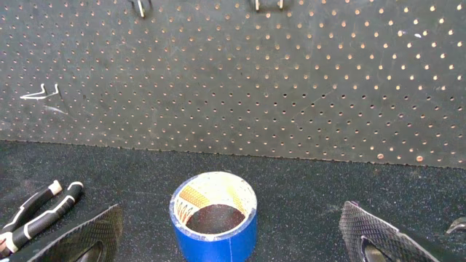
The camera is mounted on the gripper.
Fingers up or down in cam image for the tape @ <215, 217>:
down
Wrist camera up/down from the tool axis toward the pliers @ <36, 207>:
down
